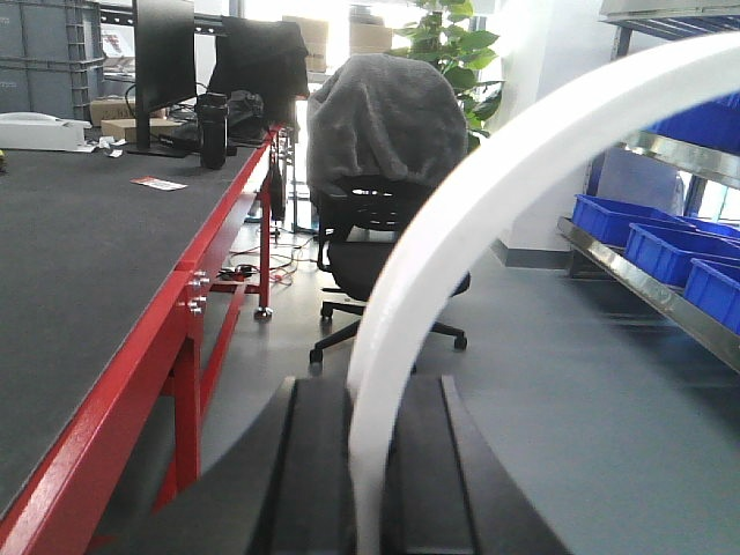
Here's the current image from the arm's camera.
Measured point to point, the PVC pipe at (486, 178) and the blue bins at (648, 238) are 245.4cm apart.
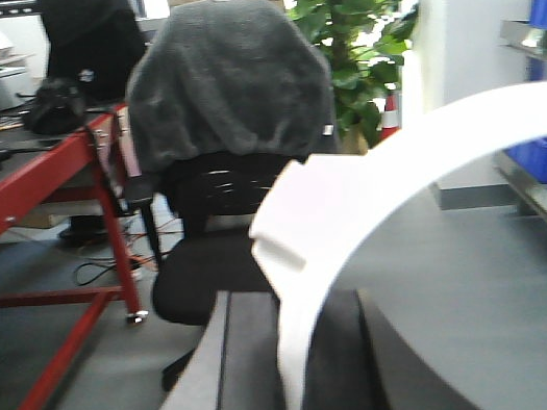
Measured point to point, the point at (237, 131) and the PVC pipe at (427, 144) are 152.8cm apart.
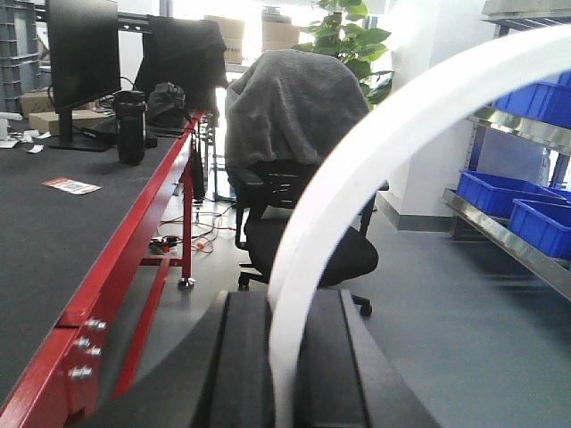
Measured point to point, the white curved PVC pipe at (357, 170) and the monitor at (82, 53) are 139.3cm apart.
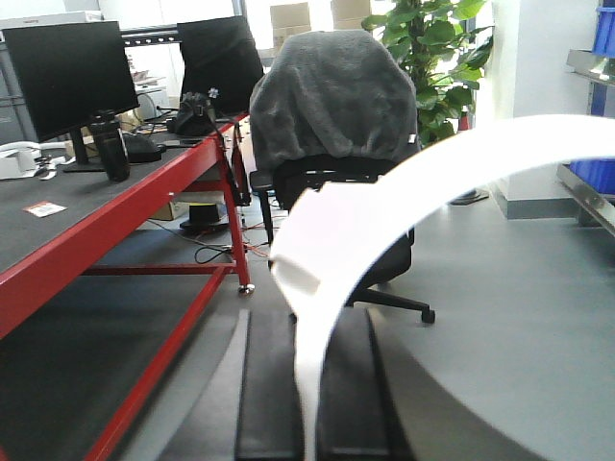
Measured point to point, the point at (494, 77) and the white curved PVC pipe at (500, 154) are 281.3cm apart.
